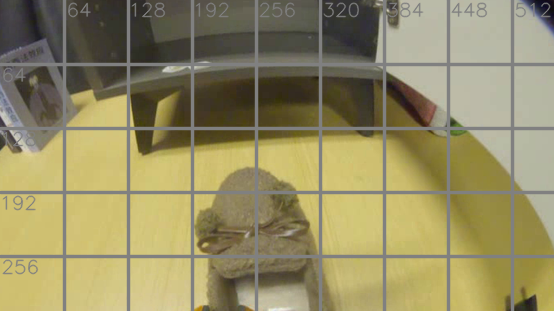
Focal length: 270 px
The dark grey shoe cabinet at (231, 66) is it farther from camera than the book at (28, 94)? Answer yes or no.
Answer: No
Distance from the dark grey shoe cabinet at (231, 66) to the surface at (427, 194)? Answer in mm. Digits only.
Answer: 308
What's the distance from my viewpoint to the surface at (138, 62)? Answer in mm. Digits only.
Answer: 352
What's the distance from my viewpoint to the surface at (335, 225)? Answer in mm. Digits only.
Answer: 277
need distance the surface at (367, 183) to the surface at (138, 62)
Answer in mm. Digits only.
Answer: 385
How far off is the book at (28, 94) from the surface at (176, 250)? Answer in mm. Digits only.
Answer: 483
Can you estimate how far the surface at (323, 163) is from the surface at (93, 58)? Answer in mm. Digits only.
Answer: 330
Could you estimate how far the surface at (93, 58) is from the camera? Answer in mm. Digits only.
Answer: 240
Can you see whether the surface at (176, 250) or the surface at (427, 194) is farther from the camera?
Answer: surface at (427, 194)
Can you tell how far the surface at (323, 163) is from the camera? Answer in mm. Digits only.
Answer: 358
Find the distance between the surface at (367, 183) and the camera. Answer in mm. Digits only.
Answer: 330
